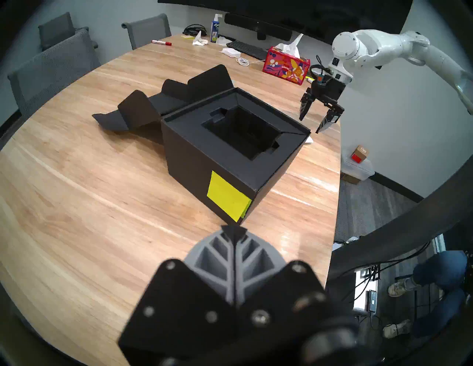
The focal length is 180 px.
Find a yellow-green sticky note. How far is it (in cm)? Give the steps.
Position in the image: (228, 199)
Edge pixels: (209, 184), (245, 212)
Apparent size = sqrt((245 - 209)^2 + (212 - 184)^2) = 46 px
Physical size ≈ 8.3 cm
Depth = focal length * physical size / apparent size = 180 * 8.3 / 46 = 32.5 cm
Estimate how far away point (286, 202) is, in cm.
44.5
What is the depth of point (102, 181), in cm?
37.6
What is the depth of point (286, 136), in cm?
36.2
